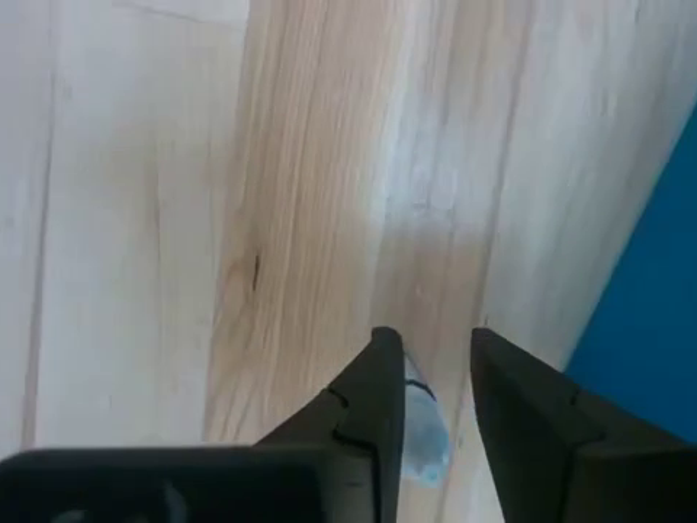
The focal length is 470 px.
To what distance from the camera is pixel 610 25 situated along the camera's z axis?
132mm

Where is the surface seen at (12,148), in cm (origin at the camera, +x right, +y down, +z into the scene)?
(-8.3, -2.8, 12.4)

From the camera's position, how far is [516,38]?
0.130 metres

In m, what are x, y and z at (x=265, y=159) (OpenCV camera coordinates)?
(-0.022, -0.028, 0.130)

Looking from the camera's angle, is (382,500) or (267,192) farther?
(267,192)

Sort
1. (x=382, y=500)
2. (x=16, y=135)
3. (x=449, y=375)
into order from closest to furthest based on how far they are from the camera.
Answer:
(x=382, y=500) < (x=16, y=135) < (x=449, y=375)

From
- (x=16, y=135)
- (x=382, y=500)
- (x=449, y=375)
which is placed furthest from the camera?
(x=449, y=375)

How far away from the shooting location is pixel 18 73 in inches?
4.80

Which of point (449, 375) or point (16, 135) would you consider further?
point (449, 375)

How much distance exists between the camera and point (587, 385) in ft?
0.438

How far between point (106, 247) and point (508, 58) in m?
0.122

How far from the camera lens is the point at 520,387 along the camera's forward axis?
7.3cm

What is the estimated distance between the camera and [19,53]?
0.398 ft

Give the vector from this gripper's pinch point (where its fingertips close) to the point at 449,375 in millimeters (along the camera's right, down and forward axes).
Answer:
(11, 16, 37)

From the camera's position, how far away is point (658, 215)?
0.132 meters

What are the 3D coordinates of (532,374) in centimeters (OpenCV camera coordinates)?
(3.1, 1.9, 7.7)

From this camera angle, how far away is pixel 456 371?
14.4 cm

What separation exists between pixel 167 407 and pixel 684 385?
5.25 inches

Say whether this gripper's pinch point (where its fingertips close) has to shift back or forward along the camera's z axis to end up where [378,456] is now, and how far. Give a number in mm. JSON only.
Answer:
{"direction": "back", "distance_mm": 46}

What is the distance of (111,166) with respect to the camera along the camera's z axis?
5.00 inches

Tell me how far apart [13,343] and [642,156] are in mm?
188

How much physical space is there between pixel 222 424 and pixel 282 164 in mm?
77

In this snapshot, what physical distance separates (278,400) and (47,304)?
0.066m

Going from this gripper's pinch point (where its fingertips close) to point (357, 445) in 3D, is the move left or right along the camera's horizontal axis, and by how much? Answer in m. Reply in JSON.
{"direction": "left", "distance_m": 0.019}

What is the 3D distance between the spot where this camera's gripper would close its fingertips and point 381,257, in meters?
0.037

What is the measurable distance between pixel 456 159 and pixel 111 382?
116 mm

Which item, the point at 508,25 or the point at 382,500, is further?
the point at 508,25
